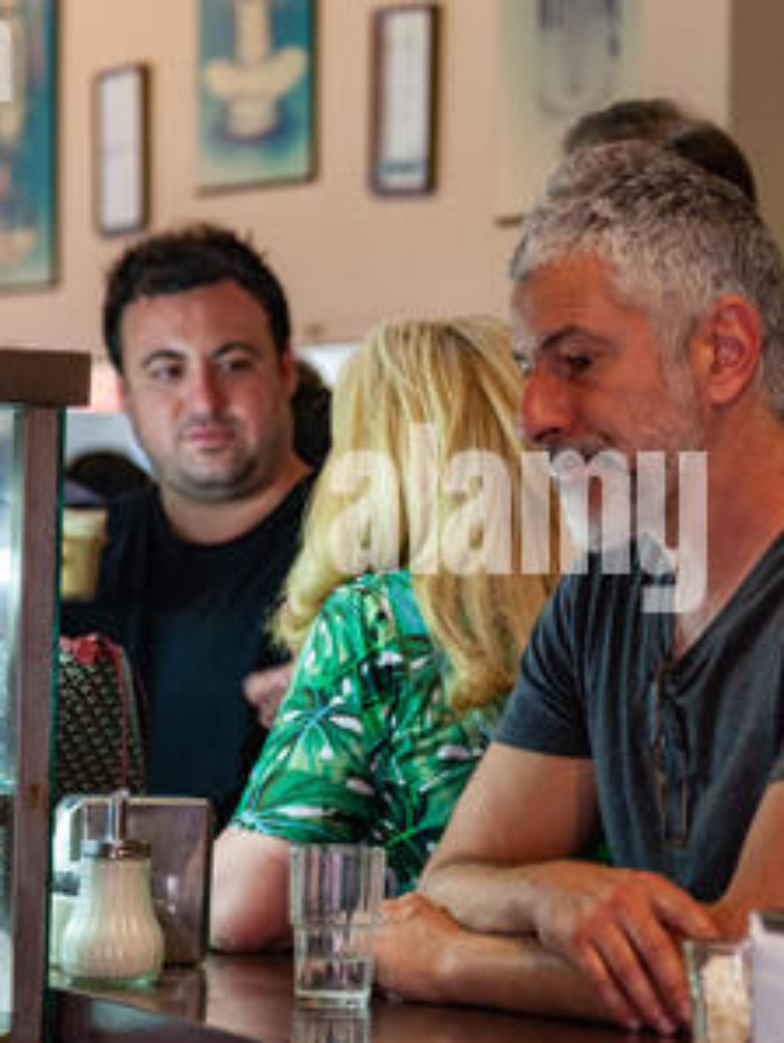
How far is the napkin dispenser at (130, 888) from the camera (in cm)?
216.8
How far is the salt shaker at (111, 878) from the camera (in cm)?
206.6
